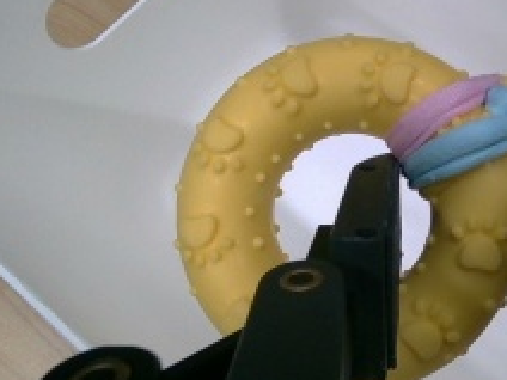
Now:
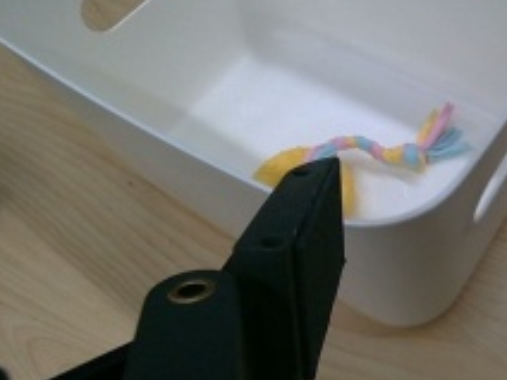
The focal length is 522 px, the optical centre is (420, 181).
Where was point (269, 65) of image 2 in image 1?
hidden
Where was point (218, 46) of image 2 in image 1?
[245, 36]
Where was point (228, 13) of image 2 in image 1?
out of view
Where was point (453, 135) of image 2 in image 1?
out of view
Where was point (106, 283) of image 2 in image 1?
hidden
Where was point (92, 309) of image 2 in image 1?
out of view
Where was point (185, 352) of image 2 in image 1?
on the gripper
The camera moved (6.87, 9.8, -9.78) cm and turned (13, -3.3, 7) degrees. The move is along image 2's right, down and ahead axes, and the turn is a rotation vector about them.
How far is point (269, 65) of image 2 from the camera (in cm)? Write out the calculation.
Match in image 1: hidden, so can't triangulate
Depth ~ 39.9 cm
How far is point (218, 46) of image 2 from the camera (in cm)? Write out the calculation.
Match in image 1: (245, 36)
Lens distortion: small
Without the rotation = (245, 36) rotated by (-13, 3.3, -7) degrees = (274, 178)
Disparity in y = 178 - 46 = 132 px
Pixels from centre = 178 - 181 = -3 px
Depth = (focal length * move down - pixels from centre * move ahead) / disparity = (522 * 9.8 - (-3) * (-9.78)) / 132 = (5115.6 - 29.34) / 132 = 5086.26 / 132 = 38.5 cm
